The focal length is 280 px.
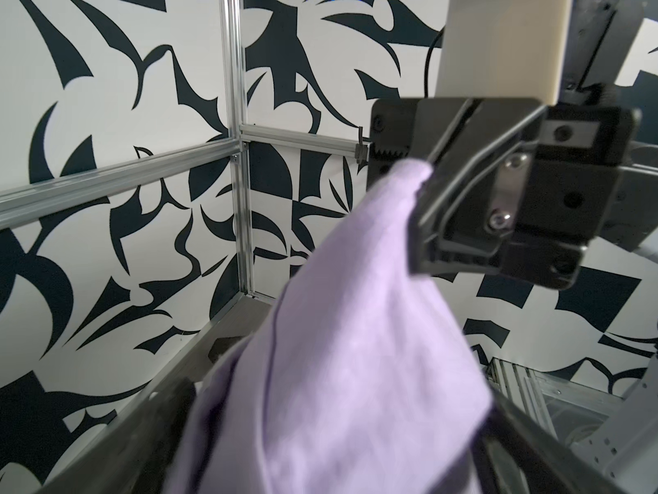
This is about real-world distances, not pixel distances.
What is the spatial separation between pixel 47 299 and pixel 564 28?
0.606 metres

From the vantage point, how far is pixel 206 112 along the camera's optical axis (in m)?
0.598

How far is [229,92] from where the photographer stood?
0.640 metres

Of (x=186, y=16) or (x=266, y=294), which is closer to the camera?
(x=186, y=16)

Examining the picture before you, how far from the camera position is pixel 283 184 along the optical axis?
722 mm

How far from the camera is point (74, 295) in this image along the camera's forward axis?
1.428 ft

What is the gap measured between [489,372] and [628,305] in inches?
12.35

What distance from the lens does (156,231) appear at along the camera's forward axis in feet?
1.802

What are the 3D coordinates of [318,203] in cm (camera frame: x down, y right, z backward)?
(-10.6, -2.7, -71.2)

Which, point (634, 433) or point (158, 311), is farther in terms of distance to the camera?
point (158, 311)

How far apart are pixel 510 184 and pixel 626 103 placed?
57.1 cm

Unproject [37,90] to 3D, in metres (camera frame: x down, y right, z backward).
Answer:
(-0.186, -0.371, -0.335)

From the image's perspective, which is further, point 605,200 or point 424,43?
point 424,43

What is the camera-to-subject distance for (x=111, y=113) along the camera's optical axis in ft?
1.377

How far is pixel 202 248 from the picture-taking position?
68.8 centimetres

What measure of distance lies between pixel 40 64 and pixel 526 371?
106.0 cm

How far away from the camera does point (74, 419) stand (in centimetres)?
47.7
